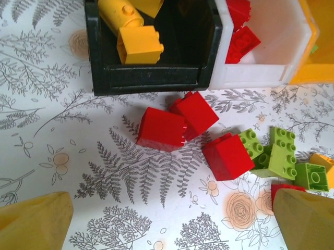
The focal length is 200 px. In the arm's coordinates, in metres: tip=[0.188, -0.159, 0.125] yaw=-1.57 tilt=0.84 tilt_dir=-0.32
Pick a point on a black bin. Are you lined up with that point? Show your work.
Black bin: at (151, 79)
Going straight down, the gripper lands at: (132, 197)
Gap right in the picture ≈ 0.007 m
Gap up in the picture ≈ 0.110 m
Picture right, in the arm's axes = (cos(yaw), sin(yaw)) = (cos(-1.57), sin(-1.57)) = (0.001, -1.000)
Picture up, in the arm's axes = (-sin(yaw), cos(yaw)) = (1.000, 0.001)
Move = gap right × picture right + gap up × picture up = 0.007 × (0.001, -1.000) + 0.110 × (1.000, 0.001) = (0.110, -0.007) m
Target = tip + move = (0.188, -0.159) + (0.110, -0.007) = (0.298, -0.166) m
Length of the move = √(0.110² + (-0.007)²) = 0.110 m
Lined up (within 0.02 m)? 0.110 ≥ 0.02, so no
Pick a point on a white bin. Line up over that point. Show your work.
White bin: at (261, 70)
Going straight down, the gripper lands at: (132, 197)
Gap right in the picture ≈ 0.138 m
Gap up in the picture ≈ 0.141 m
Picture right, in the arm's axes = (cos(yaw), sin(yaw)) = (cos(-1.57), sin(-1.57)) = (0.001, -1.000)
Picture up, in the arm's axes = (-sin(yaw), cos(yaw)) = (1.000, 0.001)
Move = gap right × picture right + gap up × picture up = 0.138 × (0.001, -1.000) + 0.141 × (1.000, 0.001) = (0.141, -0.138) m
Target = tip + move = (0.188, -0.159) + (0.141, -0.138) = (0.329, -0.297) m
Length of the move = √(0.141² + (-0.138)²) = 0.197 m
Lined up already (within 0.02 m)? 0.197 ≥ 0.02, so no
